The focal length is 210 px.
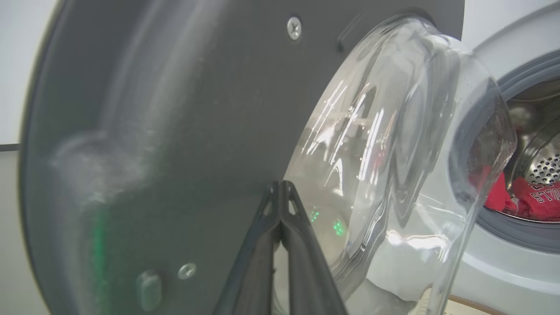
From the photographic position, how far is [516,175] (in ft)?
1.30

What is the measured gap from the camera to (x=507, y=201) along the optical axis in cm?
40.0

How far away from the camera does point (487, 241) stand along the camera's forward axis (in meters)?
0.40

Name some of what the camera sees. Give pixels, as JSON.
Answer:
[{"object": "washing machine door", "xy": [152, 131]}, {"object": "bulging clear glass bowl", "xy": [393, 153]}]

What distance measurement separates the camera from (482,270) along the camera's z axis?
1.341 ft

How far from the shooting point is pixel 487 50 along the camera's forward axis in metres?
0.31

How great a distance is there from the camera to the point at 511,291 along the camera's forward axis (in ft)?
1.26

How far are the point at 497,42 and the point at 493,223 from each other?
1.040ft

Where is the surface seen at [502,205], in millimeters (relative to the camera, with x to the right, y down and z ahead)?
(429, 70, 395)

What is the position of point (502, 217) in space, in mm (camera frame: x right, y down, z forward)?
(411, 89, 379)

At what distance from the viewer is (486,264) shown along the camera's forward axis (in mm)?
409

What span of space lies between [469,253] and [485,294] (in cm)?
9.2

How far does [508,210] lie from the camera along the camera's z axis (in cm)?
39.4
